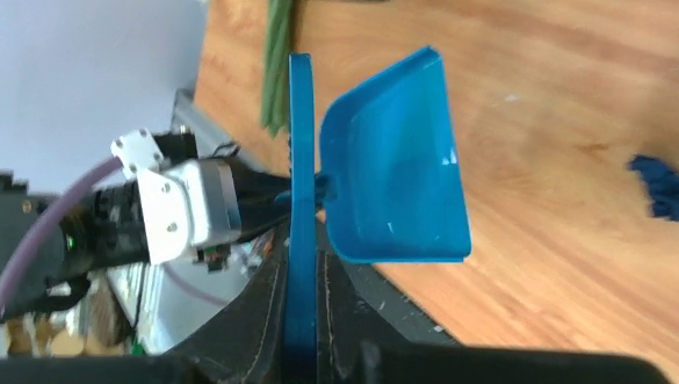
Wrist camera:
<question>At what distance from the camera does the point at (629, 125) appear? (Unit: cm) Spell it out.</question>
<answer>thirty-five centimetres</answer>
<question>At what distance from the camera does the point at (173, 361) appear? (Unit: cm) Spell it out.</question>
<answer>three centimetres</answer>
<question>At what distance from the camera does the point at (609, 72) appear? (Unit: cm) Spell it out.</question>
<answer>thirty-five centimetres</answer>
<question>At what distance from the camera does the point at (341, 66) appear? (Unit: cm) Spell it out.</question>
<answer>fifty-five centimetres</answer>
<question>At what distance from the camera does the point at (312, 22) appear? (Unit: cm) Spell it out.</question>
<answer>fifty-eight centimetres</answer>
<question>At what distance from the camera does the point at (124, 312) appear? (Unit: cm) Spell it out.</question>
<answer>one hundred seventy-seven centimetres</answer>
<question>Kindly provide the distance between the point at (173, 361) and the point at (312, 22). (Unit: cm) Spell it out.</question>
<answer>fifty-eight centimetres</answer>
